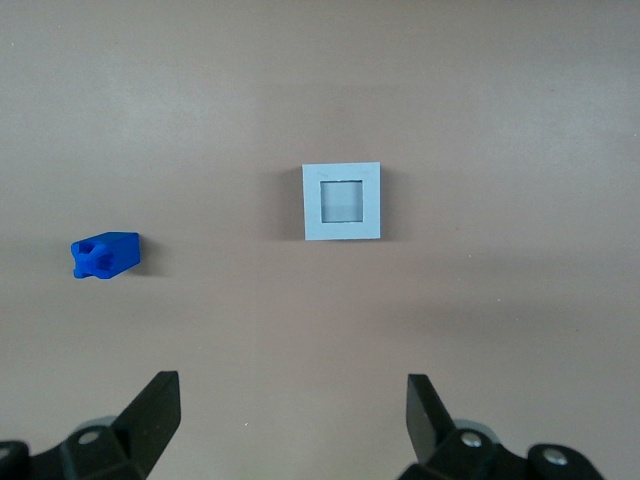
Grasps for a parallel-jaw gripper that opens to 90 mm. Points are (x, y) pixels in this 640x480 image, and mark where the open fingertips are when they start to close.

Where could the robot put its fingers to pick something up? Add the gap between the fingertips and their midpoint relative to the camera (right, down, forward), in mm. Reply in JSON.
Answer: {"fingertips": [[94, 288], [97, 224]], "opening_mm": 85, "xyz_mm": [-292, 21, 490]}

